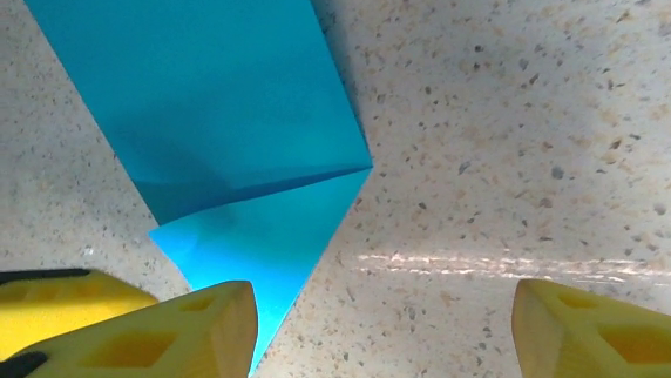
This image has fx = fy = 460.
| the blue paper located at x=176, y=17 left-right relation to gripper | left |
| the blue paper depth from viewpoint (cm) | 15.7 |
| EE-frame vertical error the blue paper (cm; count up as positive) | 3.8 |
